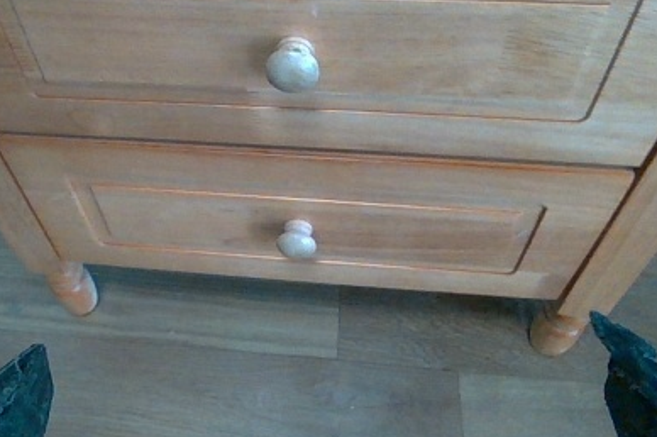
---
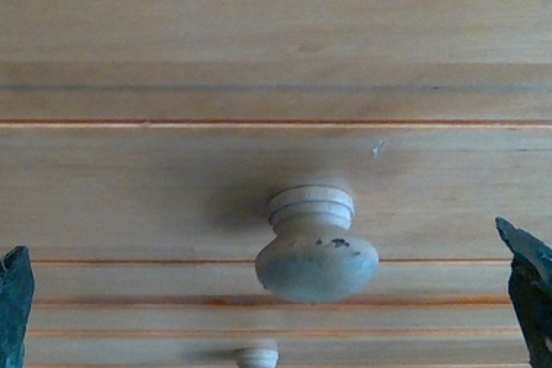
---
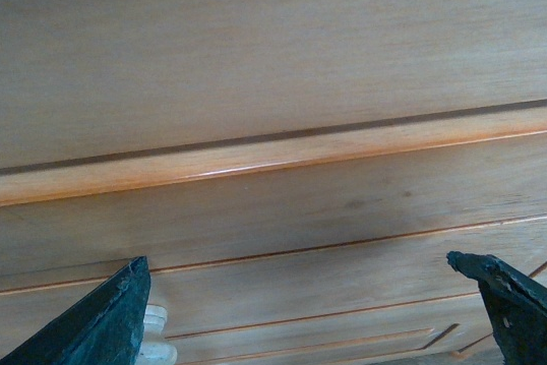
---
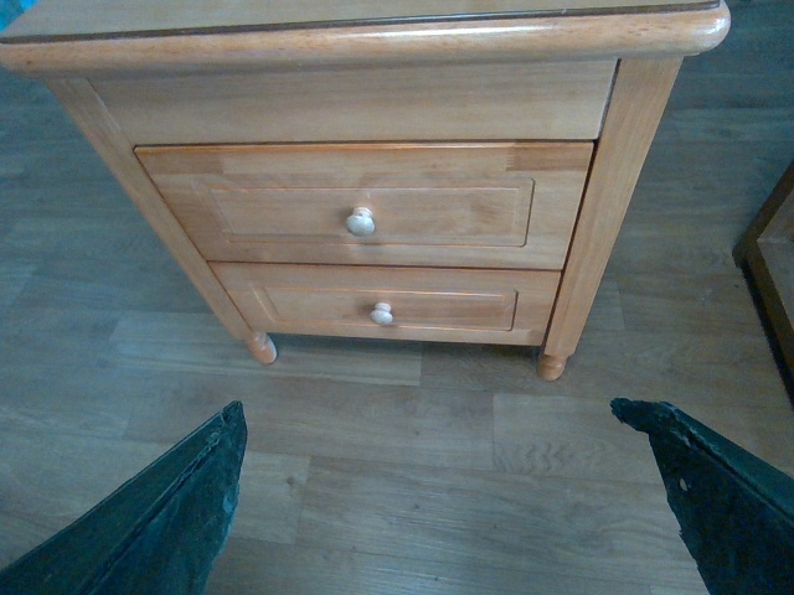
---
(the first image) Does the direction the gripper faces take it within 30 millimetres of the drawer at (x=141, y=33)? no
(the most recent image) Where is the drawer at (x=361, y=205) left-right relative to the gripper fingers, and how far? left 40 millimetres
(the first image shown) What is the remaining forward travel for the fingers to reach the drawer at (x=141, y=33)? 248 millimetres
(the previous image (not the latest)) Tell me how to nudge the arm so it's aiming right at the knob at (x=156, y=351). left 41 millimetres and down 33 millimetres
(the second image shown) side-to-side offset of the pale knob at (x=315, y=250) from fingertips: right 10 millimetres
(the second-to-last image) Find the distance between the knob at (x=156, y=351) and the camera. 116 millimetres
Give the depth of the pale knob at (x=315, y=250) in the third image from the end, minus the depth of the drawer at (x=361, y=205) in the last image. -319 millimetres
